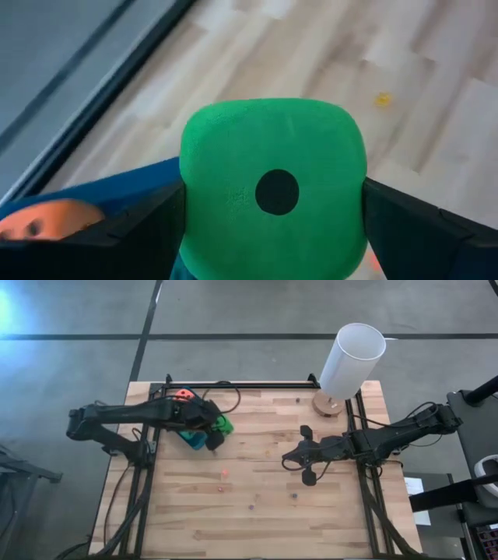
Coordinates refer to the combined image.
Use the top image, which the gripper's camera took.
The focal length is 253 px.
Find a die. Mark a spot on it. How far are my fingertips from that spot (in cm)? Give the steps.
Where the fingertips would meet: at (274, 186), depth ~ 11.0 cm
Die: at (273, 187), depth ~ 9.7 cm
Forward = object depth - fingertip depth = 9.7 - 11.0 = -1.3 cm
Right of the fingertips ~ -0.2 cm
Down from the fingertips ~ -0.2 cm
Distance = sqrt(forward**2 + right**2 + down**2) = sqrt((-1.3)**2 + (-0.2)**2 + (-0.2)**2) = 1.3 cm
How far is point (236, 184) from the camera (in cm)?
9.7
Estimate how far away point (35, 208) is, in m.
0.25
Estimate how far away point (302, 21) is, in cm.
37.8
